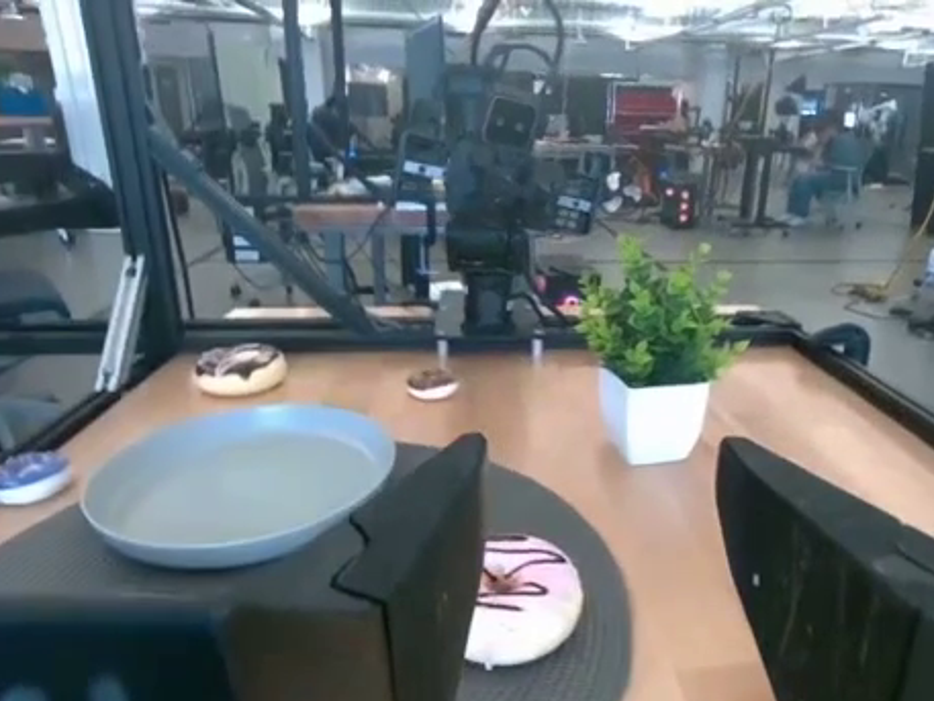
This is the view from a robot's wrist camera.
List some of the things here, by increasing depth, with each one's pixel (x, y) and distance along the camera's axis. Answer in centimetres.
1. pink frosted donut: [530, 597]; 32.0 cm
2. gray round plate: [227, 489]; 44.8 cm
3. potted green plant: [657, 336]; 48.2 cm
4. white donut with chocolate: [244, 368]; 62.1 cm
5. white donut with chocolate: [436, 383]; 63.8 cm
6. black computer tower: [679, 205]; 390.8 cm

